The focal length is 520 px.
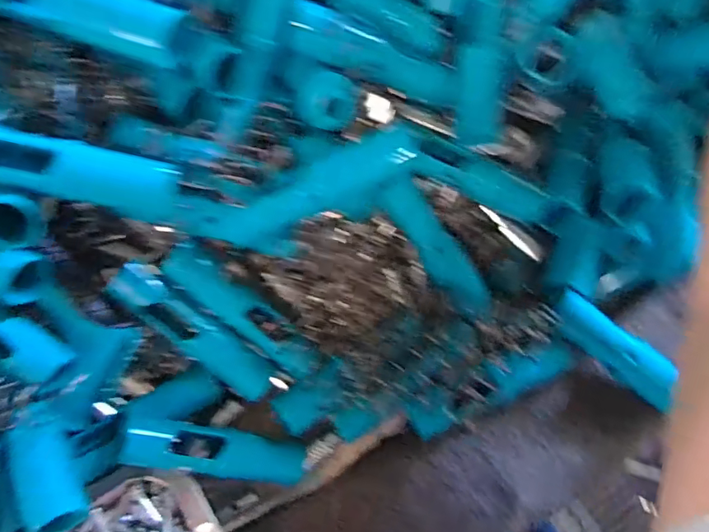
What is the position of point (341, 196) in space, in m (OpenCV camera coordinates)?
(-0.009, -0.041, 0.322)

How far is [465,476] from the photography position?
1.148ft

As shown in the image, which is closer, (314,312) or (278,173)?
(278,173)

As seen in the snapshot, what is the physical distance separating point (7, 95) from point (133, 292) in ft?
0.421

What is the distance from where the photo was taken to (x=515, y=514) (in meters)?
0.346

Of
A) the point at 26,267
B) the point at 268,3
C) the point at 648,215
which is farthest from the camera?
the point at 648,215

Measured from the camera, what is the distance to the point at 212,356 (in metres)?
0.340

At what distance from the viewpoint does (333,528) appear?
13.32 inches

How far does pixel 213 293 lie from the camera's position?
1.131 feet

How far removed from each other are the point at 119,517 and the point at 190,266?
16.2 cm

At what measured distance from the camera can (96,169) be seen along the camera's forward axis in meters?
0.277

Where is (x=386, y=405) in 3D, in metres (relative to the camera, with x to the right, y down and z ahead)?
(0.023, 0.104, 0.377)

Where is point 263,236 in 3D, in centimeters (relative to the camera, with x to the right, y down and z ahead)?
(-5.7, -1.7, 32.0)

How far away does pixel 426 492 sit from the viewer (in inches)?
13.62

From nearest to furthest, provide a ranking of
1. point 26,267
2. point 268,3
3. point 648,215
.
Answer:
point 26,267, point 268,3, point 648,215

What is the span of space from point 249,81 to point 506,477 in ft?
1.023

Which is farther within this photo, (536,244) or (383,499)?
(536,244)

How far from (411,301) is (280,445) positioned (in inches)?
5.61

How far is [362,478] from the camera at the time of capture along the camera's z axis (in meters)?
0.353

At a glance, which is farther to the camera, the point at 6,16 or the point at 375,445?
the point at 375,445

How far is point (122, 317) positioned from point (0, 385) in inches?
2.88

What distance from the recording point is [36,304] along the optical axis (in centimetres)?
29.2
